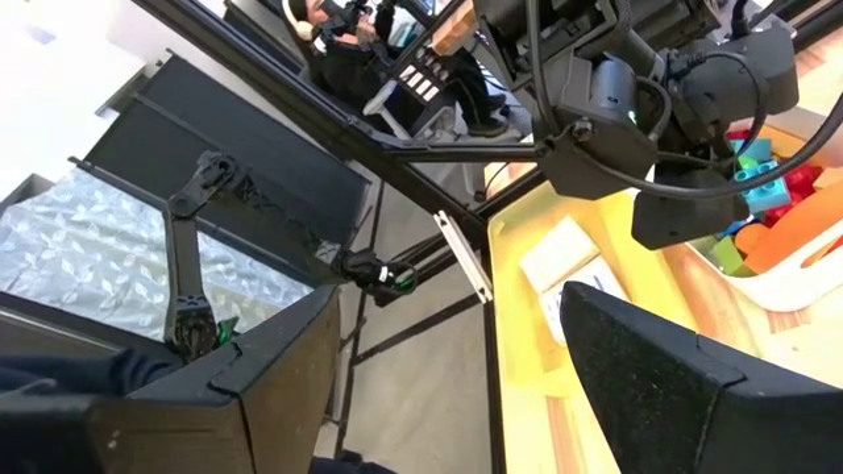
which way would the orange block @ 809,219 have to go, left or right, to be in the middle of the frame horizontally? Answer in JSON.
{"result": "left"}
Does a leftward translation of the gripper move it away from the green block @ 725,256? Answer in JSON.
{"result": true}
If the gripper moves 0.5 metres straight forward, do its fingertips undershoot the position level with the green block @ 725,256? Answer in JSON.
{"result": false}
